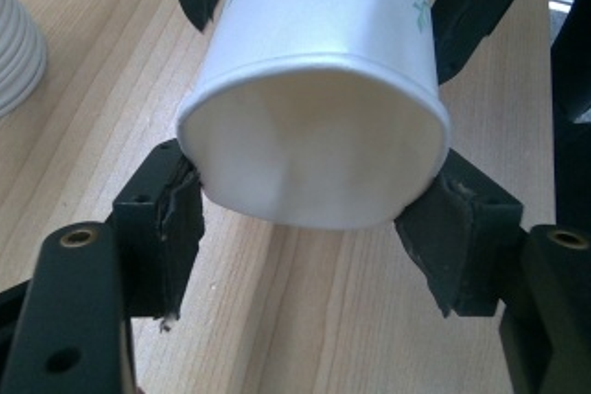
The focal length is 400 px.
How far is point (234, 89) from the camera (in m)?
0.073
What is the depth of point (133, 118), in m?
0.185
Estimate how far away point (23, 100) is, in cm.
18.6
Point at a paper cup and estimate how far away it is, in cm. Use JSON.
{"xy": [313, 91], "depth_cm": 7.2}
